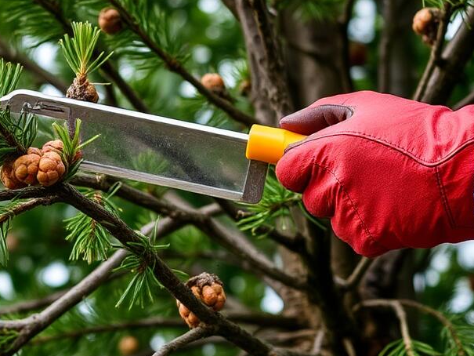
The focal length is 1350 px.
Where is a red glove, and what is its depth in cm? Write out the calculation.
Location: (386, 169)
Endpoints: (290, 147), (472, 190)
Size in pixels = sqrt((472 - 290)**2 + (190 - 147)**2) = 187 px
True size ~ 12.7 cm
Distance = focal length * true size / size in pixels = 1350 * 12.7 / 187 = 91.7 cm
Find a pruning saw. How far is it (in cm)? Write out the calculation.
Location: (164, 147)
Endpoints: (1, 103), (265, 172)
Size in pixels = sqrt((265 - 1)**2 + (172 - 103)**2) = 273 px
True size ~ 19.3 cm
Distance = focal length * true size / size in pixels = 1350 * 19.3 / 273 = 95.4 cm
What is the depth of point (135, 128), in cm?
94.1
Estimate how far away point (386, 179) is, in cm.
91.2
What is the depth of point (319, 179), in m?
0.93
